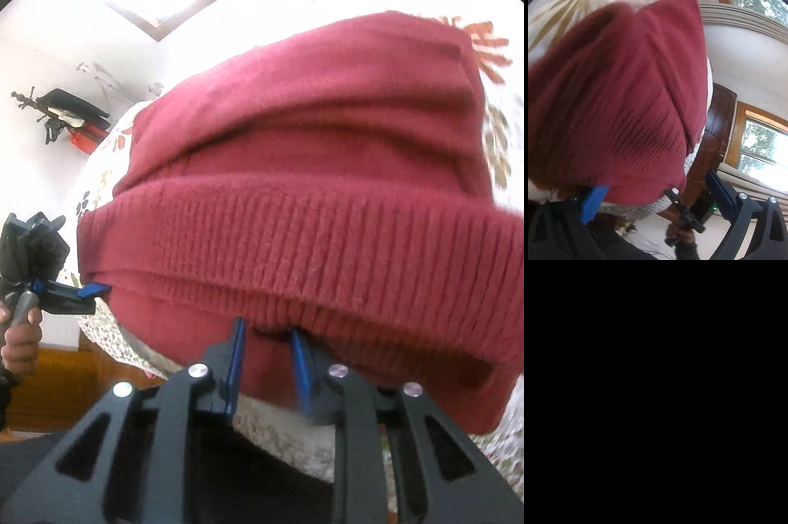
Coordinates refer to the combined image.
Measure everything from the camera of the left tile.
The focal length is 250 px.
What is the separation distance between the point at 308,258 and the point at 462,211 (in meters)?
0.082

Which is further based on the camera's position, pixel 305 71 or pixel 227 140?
pixel 227 140

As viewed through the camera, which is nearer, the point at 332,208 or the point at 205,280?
the point at 332,208

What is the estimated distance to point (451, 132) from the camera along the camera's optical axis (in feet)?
0.340

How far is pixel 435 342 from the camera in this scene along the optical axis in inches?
3.69

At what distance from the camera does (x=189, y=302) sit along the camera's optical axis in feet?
0.568

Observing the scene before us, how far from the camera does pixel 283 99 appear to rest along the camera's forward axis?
14.7 centimetres

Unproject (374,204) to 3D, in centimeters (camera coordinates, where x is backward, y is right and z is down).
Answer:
(-10.3, 5.2, -2.7)

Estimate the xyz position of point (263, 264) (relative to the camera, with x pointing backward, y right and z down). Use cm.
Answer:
(-13.2, 0.1, 0.1)

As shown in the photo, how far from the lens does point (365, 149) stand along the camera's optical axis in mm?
137

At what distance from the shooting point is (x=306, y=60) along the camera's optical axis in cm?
14.6

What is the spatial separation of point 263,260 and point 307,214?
34mm

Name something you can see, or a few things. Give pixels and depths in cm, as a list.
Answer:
- dark red knitted garment (306, 225): 11.9 cm

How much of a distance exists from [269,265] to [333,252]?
0.114 ft

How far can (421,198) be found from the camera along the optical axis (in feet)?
0.310

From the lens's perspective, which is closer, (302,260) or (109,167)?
(302,260)

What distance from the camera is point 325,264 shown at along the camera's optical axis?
115mm

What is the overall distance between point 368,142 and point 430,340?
124mm
